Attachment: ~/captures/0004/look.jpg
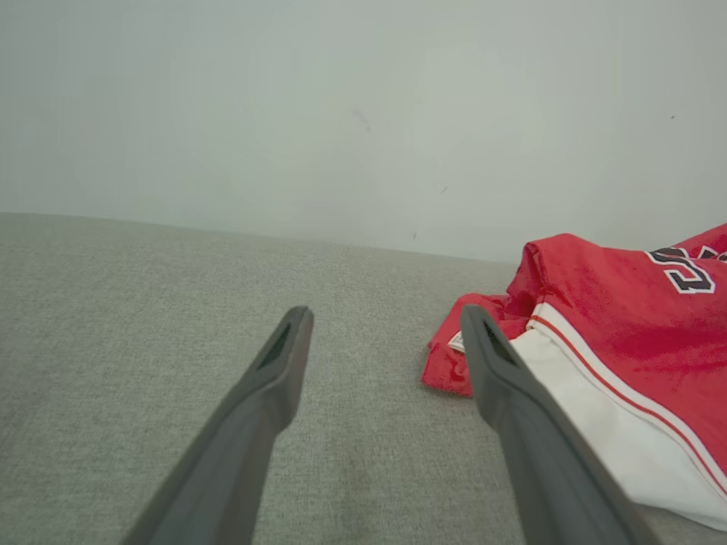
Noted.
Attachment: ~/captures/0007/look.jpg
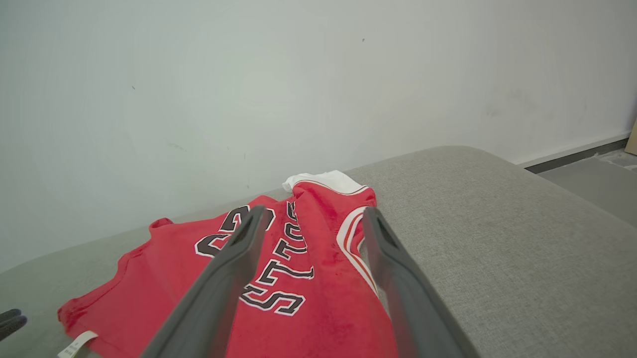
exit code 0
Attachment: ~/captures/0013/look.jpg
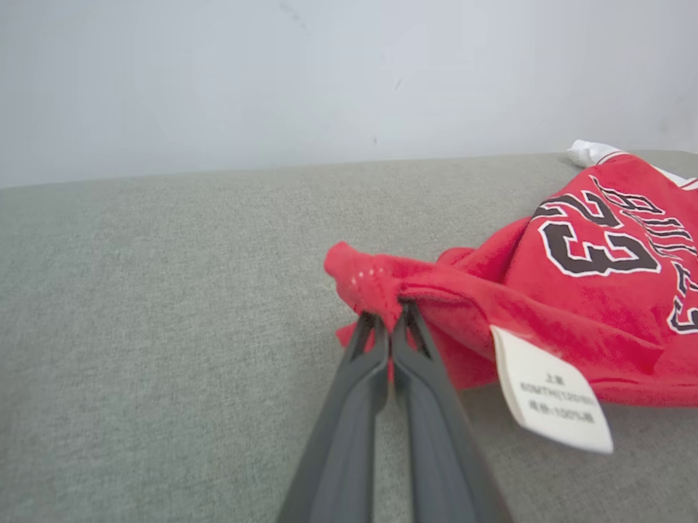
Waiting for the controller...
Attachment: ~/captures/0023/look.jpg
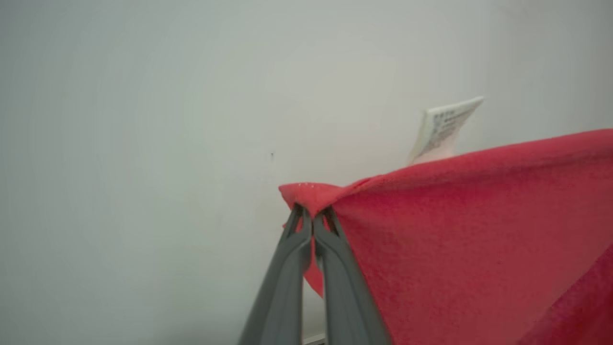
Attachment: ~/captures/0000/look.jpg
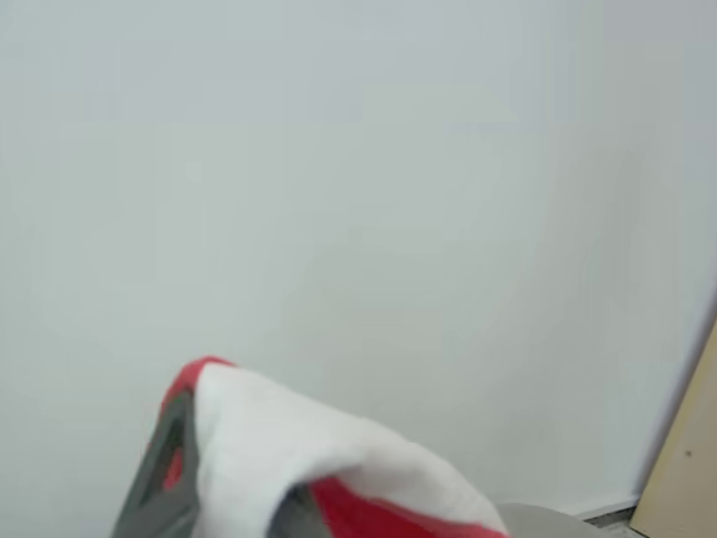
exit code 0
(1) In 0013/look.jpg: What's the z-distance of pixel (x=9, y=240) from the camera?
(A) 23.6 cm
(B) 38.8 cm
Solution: (A) 23.6 cm
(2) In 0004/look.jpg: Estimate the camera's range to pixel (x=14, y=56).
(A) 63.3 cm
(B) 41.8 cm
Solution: (B) 41.8 cm
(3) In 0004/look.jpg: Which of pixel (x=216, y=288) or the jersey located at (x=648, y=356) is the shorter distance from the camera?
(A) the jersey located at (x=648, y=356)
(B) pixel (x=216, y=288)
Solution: (A) the jersey located at (x=648, y=356)
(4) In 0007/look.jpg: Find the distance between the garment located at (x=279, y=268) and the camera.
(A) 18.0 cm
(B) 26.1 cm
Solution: (B) 26.1 cm
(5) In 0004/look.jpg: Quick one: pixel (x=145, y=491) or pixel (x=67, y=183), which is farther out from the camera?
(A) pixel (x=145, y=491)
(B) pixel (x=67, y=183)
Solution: (B) pixel (x=67, y=183)
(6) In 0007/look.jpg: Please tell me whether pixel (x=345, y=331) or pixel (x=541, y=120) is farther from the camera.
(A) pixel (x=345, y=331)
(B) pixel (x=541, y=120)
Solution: (B) pixel (x=541, y=120)
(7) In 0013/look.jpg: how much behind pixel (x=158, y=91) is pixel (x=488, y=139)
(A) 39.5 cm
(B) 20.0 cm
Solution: (B) 20.0 cm
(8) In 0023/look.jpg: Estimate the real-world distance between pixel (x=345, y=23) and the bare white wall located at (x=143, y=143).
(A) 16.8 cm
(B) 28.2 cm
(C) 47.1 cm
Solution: (B) 28.2 cm
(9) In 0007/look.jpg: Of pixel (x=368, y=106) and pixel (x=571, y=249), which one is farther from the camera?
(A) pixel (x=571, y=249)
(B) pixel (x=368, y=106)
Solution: (B) pixel (x=368, y=106)
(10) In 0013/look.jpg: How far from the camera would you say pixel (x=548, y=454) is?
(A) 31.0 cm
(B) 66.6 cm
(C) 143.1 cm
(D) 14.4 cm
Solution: (D) 14.4 cm
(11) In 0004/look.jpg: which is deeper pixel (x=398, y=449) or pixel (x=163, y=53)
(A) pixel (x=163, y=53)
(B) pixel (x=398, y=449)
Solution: (A) pixel (x=163, y=53)
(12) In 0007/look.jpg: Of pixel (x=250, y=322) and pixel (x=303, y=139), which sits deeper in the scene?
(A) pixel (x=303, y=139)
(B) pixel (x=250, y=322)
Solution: (A) pixel (x=303, y=139)
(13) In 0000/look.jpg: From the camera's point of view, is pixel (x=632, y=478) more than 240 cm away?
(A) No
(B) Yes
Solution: (A) No
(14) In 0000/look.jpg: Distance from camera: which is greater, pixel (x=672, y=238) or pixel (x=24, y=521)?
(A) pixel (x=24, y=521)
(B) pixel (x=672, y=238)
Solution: (B) pixel (x=672, y=238)
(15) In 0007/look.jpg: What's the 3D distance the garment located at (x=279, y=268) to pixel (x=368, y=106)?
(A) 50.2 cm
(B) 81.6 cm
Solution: (A) 50.2 cm
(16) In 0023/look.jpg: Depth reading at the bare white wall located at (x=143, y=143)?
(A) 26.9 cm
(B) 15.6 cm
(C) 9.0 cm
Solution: (A) 26.9 cm
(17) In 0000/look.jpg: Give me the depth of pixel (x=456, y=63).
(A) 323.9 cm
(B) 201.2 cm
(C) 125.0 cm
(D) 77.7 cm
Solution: (D) 77.7 cm
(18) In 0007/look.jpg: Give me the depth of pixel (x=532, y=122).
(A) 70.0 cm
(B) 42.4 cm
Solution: (A) 70.0 cm
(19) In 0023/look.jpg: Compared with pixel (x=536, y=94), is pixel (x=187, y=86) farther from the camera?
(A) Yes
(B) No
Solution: (B) No
